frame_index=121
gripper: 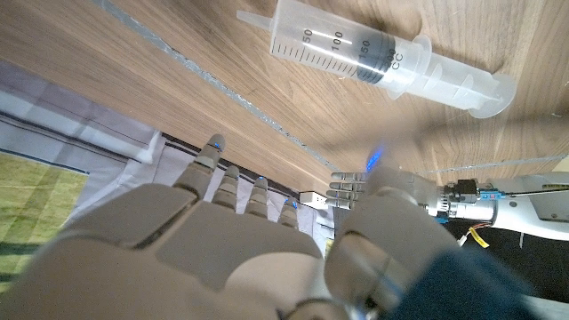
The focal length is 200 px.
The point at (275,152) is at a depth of 0.531 m.
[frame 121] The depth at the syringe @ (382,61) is 0.204 m.
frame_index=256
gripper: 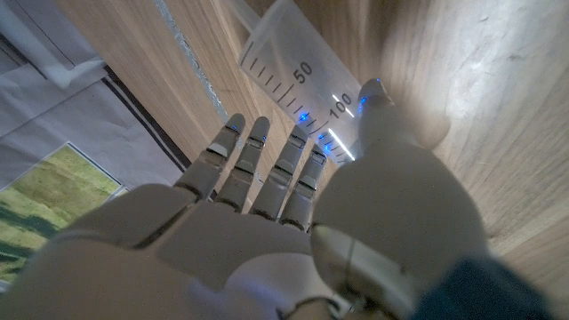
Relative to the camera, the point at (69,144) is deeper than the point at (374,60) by 0.199 m.
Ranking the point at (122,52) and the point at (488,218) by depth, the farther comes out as the point at (122,52).
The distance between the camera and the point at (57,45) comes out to 0.313 m.
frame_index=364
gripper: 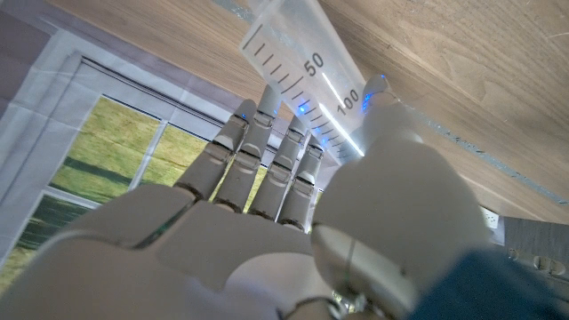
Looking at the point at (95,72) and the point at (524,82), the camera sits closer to the point at (524,82).
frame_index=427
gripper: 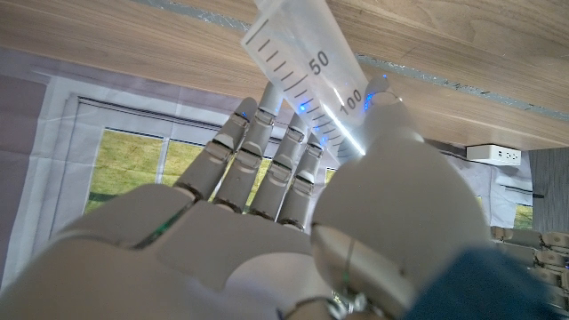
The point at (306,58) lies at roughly 0.097 m from the camera.
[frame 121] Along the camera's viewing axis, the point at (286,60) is 0.268 m out.
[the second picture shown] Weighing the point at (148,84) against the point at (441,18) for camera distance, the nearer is the point at (441,18).
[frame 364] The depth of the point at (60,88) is 0.390 m.
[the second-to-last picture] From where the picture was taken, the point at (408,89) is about 0.281 m away.
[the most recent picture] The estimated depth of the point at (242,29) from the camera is 0.268 m.
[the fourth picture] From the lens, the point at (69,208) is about 0.411 m away.
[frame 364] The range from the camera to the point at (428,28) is 0.196 m.
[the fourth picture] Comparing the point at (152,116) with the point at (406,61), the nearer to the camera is the point at (406,61).
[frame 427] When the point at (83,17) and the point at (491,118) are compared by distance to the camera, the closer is the point at (83,17).
